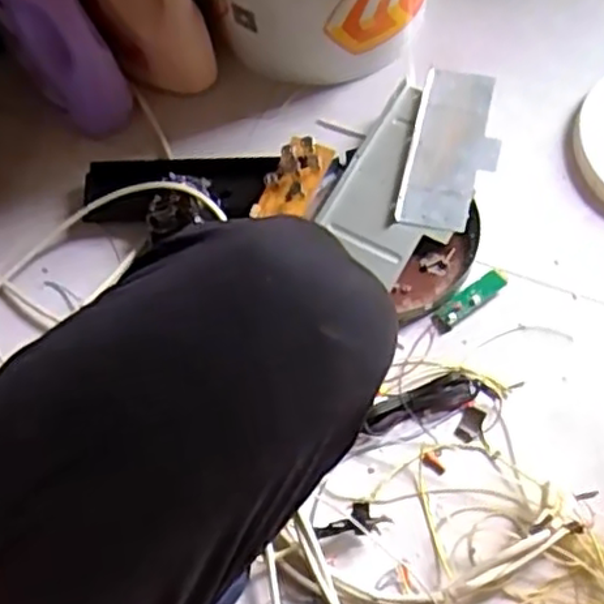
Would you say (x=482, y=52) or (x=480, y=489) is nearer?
(x=480, y=489)

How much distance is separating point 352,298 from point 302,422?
0.201 feet

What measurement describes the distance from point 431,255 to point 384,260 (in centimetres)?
5.1

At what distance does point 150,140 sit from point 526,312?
45.1cm

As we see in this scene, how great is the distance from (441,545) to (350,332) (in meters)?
0.42

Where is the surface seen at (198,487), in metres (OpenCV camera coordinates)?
(-0.045, 0.081, 0.350)

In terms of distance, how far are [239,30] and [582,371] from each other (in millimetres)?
526

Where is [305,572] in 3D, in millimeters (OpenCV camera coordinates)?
(4, 241, 704)

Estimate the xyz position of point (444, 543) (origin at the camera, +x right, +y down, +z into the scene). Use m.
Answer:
(0.131, 0.222, 0.718)

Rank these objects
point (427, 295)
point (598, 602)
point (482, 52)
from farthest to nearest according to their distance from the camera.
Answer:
point (482, 52) → point (427, 295) → point (598, 602)

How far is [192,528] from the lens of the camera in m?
0.36

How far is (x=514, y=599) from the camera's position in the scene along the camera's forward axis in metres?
0.68

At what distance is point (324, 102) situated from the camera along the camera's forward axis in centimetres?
94.9

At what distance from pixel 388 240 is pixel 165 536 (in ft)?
1.73

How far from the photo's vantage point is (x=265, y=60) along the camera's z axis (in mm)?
935

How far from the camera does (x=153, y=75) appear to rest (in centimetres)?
95.8

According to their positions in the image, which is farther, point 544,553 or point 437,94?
point 437,94

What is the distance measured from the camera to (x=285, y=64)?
3.060 feet

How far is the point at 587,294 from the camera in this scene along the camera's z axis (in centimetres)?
82.3

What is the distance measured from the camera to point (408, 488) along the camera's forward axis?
73.7cm

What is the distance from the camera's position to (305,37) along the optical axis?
0.88 meters

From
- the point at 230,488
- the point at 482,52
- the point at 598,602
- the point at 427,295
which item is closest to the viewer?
the point at 230,488

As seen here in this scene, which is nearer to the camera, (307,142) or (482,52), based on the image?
(307,142)
